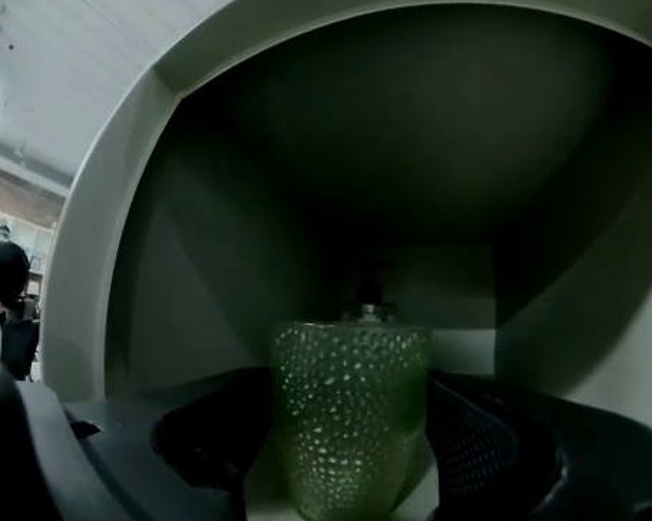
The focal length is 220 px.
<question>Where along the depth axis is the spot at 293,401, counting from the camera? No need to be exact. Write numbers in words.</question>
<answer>seventy-five millimetres</answer>
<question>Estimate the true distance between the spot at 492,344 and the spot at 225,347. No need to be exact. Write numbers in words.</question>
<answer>three hundred ninety-five millimetres</answer>
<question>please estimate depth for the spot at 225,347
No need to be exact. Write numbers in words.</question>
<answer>one hundred sixty millimetres</answer>
